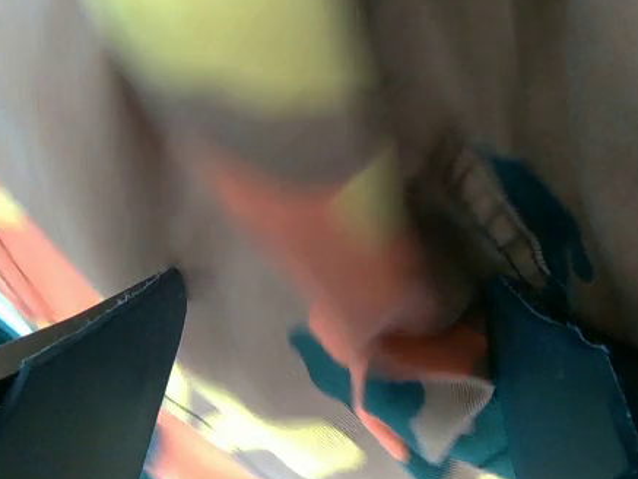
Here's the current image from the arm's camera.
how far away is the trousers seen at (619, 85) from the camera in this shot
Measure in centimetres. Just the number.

8.1

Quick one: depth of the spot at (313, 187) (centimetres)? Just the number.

11.3

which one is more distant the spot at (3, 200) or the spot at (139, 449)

spot at (3, 200)

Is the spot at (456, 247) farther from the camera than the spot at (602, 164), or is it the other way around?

spot at (456, 247)

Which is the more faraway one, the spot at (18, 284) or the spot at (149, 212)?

spot at (18, 284)

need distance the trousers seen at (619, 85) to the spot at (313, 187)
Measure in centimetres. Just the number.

5.7

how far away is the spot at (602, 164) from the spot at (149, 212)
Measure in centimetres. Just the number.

11.0

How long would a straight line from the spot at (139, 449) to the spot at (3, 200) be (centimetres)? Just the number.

10.2

